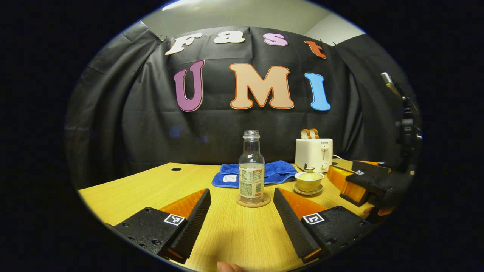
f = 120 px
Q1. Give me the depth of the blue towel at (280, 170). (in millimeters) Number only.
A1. 452

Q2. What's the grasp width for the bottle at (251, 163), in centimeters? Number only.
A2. 5.9

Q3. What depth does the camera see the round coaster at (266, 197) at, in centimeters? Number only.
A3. 30.3

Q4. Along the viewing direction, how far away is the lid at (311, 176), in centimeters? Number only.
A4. 30.1

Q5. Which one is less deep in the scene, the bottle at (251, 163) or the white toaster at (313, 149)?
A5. bottle

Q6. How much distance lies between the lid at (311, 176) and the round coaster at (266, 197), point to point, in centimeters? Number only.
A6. 15.3

